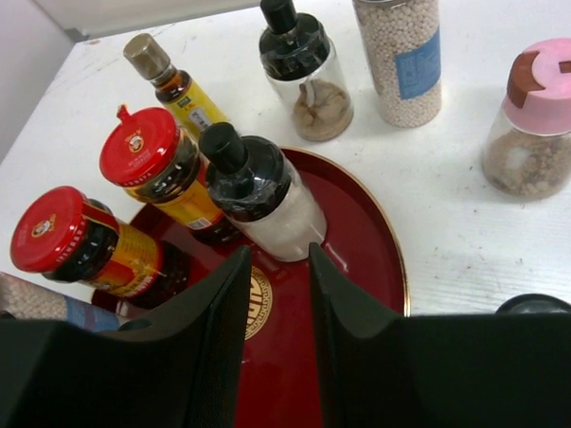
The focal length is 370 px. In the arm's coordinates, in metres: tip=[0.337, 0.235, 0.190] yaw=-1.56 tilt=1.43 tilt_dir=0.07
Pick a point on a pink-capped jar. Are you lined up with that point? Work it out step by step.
Pink-capped jar: at (534, 146)
Going straight down, the gripper lands at: (366, 335)
Offset right in the picture ≈ 0.134 m
Offset up in the picture ≈ 0.094 m
Picture right, in the arm's axes = (cos(yaw), sin(yaw)) = (cos(-1.56), sin(-1.56)) = (0.011, -1.000)
Picture up, in the arm's axes = (-sin(yaw), cos(yaw)) = (1.000, 0.011)
Move = offset right × picture right + offset up × picture up = 0.134 × (0.011, -1.000) + 0.094 × (1.000, 0.011) = (0.095, -0.133) m
Goal = tip + move = (0.337, 0.235) + (0.095, -0.133) = (0.432, 0.102) m
Distance to move = √(0.095² + (-0.133)²) = 0.163 m
Lined up (within 0.02 m)? 0.163 ≥ 0.02, so no
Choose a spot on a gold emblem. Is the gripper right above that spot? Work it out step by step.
Gold emblem: at (261, 293)
Going straight down, the gripper lands at: (366, 335)
Offset right in the picture ≈ -0.087 m
Offset up in the picture ≈ 0.043 m
Picture right, in the arm's axes = (cos(yaw), sin(yaw)) = (cos(-1.56), sin(-1.56)) = (0.011, -1.000)
Picture up, in the arm's axes = (-sin(yaw), cos(yaw)) = (1.000, 0.011)
Move = offset right × picture right + offset up × picture up = -0.087 × (0.011, -1.000) + 0.043 × (1.000, 0.011) = (0.042, 0.087) m
Goal = tip + move = (0.337, 0.235) + (0.042, 0.087) = (0.379, 0.322) m
Distance to move = √(0.042² + 0.087²) = 0.097 m
Lined up (within 0.02 m)? 0.097 ≥ 0.02, so no
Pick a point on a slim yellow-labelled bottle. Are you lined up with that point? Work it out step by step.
Slim yellow-labelled bottle: at (181, 96)
Going straight down, the gripper lands at: (366, 335)
Offset right in the picture ≈ -0.123 m
Offset up in the picture ≈ 0.198 m
Picture right, in the arm's axes = (cos(yaw), sin(yaw)) = (cos(-1.56), sin(-1.56)) = (0.011, -1.000)
Picture up, in the arm's axes = (-sin(yaw), cos(yaw)) = (1.000, 0.011)
Move = offset right × picture right + offset up × picture up = -0.123 × (0.011, -1.000) + 0.198 × (1.000, 0.011) = (0.197, 0.125) m
Goal = tip + move = (0.337, 0.235) + (0.197, 0.125) = (0.534, 0.360) m
Distance to move = √(0.197² + 0.125²) = 0.233 m
Lined up (within 0.02 m)? 0.233 ≥ 0.02, so no
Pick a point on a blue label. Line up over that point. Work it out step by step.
Blue label: at (419, 65)
Going straight down, the gripper lands at: (366, 335)
Offset right in the picture ≈ 0.079 m
Offset up in the picture ≈ 0.179 m
Picture right, in the arm's axes = (cos(yaw), sin(yaw)) = (cos(-1.56), sin(-1.56)) = (0.011, -1.000)
Picture up, in the arm's axes = (-sin(yaw), cos(yaw)) = (1.000, 0.011)
Move = offset right × picture right + offset up × picture up = 0.079 × (0.011, -1.000) + 0.179 × (1.000, 0.011) = (0.180, -0.077) m
Goal = tip + move = (0.337, 0.235) + (0.180, -0.077) = (0.517, 0.158) m
Distance to move = √(0.180² + (-0.077)²) = 0.196 m
Already lined up (within 0.02 m)? 0.196 ≥ 0.02, so no
